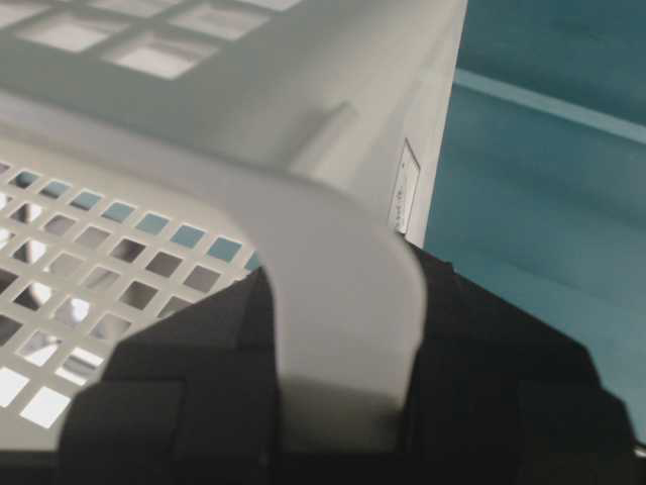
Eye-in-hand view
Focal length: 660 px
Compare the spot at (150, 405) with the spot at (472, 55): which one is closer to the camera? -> That would be the spot at (150, 405).
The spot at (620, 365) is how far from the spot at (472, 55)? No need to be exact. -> ~12 inches
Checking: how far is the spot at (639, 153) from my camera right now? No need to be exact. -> It's roughly 20 inches from the lens.
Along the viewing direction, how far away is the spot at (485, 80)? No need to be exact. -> 21 inches from the camera.
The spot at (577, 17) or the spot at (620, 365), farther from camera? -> The spot at (620, 365), I'd say.
